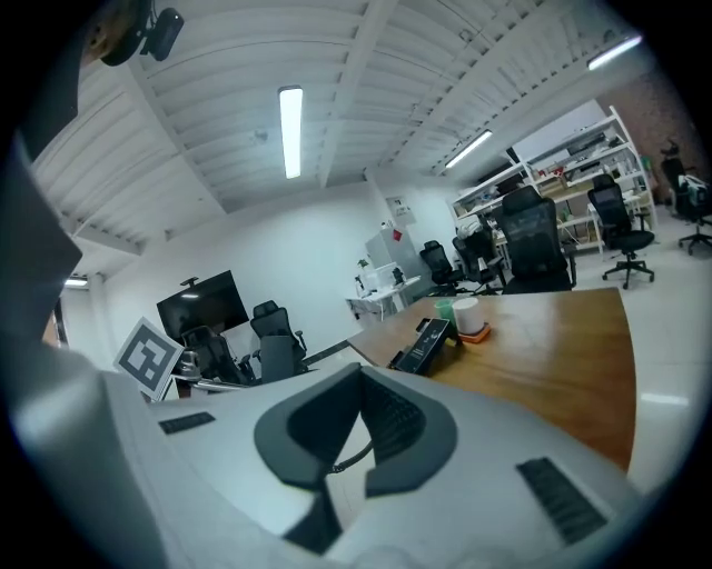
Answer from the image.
What depth does the camera see the spot at [320, 269] at, in m? Roughly is fine.
About 2.5 meters
Give me the direct distance from the spot at [337, 320] to the spot at [320, 269]. (Unit: m) Roughly is fine.
About 0.8 meters
The spot at [302, 319] is it farther from camera than the spot at [503, 379]? True or false?
True
The spot at [503, 379] from the spot at [218, 282], distance, in m? Roughly is fine.
About 2.5 meters
Let me check the distance from the spot at [302, 319] to the spot at [340, 249]. (Unit: m) Roughly is fine.
About 1.2 meters
In this picture, how far from the camera is the spot at [218, 282], in m? Roughly is fine.
About 1.7 meters
Can you tell if the spot at [427, 155] is more than 6.3 meters away from the camera? True or false?
False
Is the spot at [340, 249] more distant from the camera than 6 meters? True or false?
False
